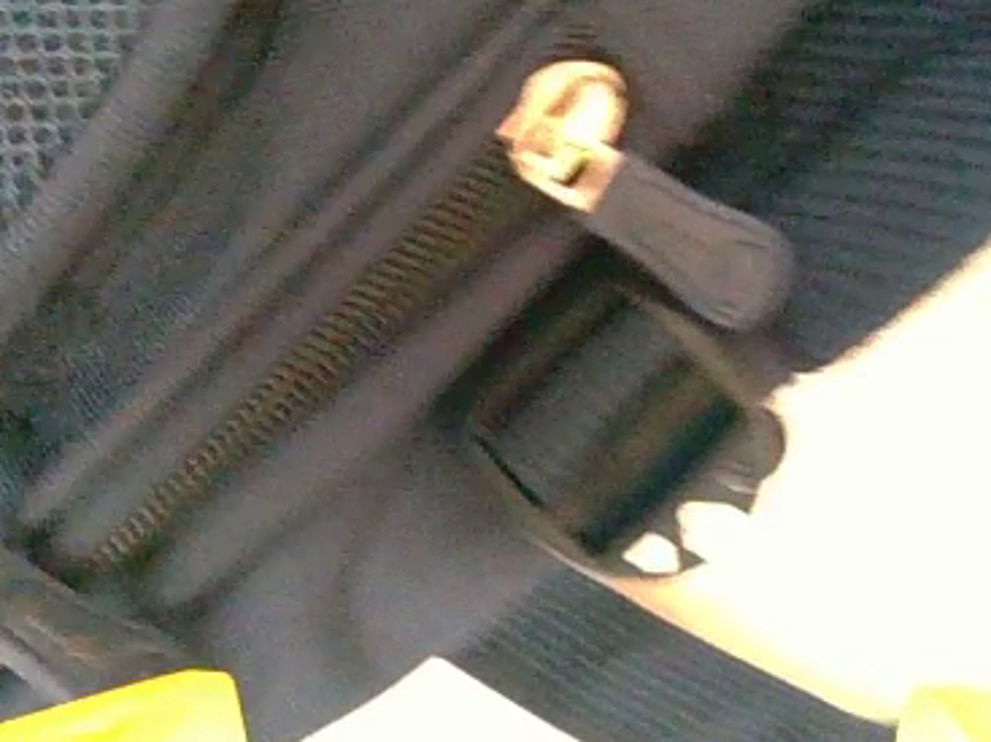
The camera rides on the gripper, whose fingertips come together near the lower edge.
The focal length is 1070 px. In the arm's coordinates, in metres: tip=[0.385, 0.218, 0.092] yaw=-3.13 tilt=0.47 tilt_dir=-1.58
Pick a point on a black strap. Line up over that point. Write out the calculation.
Black strap: at (700, 692)
Going straight down, the gripper lands at: (566, 554)
Offset right in the picture ≈ 0.022 m
Offset up in the picture ≈ -0.022 m
Picture right, in the arm's axes = (cos(yaw), sin(yaw)) = (cos(-3.13), sin(-3.13)) = (-1.000, -0.012)
Picture up, in the arm's axes = (-sin(yaw), cos(yaw)) = (0.012, -1.000)
Move = offset right × picture right + offset up × picture up = 0.022 × (-1.000, -0.012) + (-0.022) × (0.012, -1.000) = (-0.022, 0.022) m
Goal = tip + move = (0.385, 0.218) + (-0.022, 0.022) = (0.363, 0.240) m
Distance to move = √((-0.022)² + 0.022²) = 0.031 m
Lined up before the move (within 0.02 m)? 0.031 ≥ 0.02, so no
